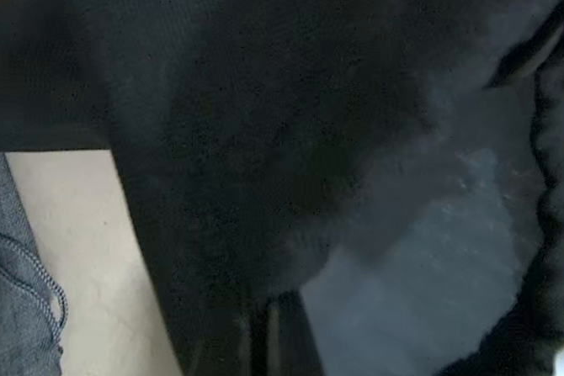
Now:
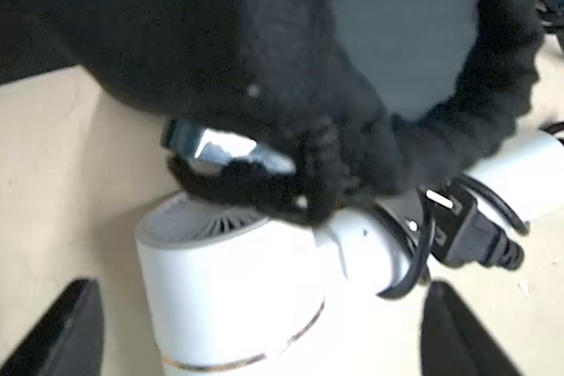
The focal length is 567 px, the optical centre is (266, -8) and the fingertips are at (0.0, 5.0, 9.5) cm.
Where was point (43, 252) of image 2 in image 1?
[115, 289]
